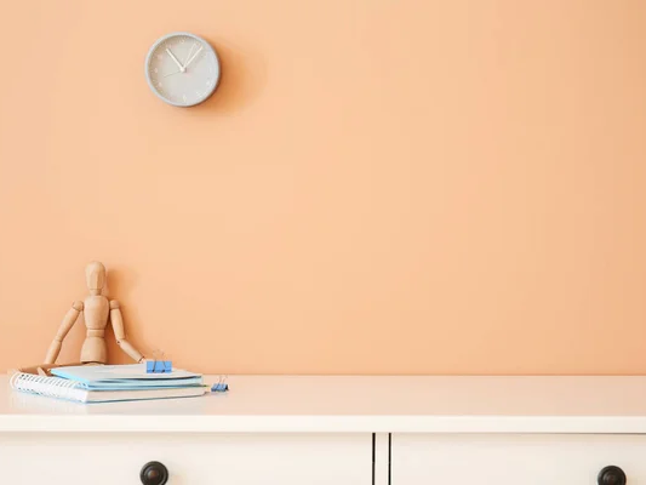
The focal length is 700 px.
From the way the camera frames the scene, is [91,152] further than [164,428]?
Yes

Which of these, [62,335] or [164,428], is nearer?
[164,428]

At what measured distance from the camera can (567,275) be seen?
1.67 meters

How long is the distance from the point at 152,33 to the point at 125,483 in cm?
108

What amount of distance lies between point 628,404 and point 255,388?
690mm

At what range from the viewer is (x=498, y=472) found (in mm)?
1112

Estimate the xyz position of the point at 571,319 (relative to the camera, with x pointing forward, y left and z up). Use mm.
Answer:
(1665, -591, -183)

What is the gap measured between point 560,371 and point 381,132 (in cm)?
71

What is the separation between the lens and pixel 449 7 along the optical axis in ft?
5.61

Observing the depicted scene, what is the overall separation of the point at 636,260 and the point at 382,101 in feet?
2.35

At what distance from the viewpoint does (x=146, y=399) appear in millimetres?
1215

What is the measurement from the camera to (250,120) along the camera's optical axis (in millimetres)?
1704

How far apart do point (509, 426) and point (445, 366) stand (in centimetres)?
58

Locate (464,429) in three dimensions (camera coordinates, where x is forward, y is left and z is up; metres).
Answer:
(1.08, -0.22, -0.29)

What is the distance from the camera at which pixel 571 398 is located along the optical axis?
1.27m

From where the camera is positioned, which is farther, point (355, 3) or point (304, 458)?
point (355, 3)

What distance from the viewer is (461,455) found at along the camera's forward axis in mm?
1112

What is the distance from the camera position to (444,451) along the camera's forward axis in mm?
1112

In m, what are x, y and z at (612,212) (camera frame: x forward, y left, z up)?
(1.68, -0.69, 0.07)

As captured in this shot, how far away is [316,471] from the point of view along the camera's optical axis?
111 centimetres

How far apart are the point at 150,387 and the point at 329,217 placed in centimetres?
64
